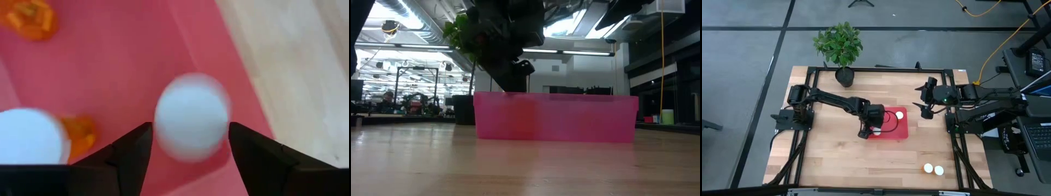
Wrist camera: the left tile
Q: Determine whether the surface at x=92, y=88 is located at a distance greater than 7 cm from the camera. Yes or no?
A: yes
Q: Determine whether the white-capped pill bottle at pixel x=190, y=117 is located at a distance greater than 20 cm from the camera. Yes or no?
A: no
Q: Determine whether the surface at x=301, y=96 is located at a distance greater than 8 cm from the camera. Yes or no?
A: yes
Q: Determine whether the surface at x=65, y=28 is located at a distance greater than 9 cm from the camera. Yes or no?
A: yes
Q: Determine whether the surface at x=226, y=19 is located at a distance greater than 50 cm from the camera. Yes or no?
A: no
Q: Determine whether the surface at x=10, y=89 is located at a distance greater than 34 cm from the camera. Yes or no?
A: no
